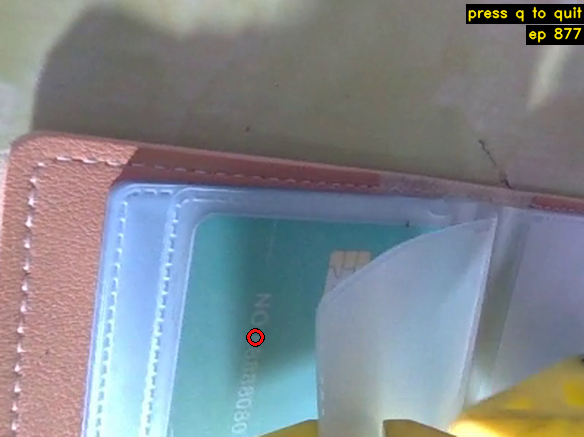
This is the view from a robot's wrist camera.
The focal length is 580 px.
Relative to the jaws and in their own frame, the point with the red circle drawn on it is 0.7 in to the left, 0.4 in up and 0.2 in forward.
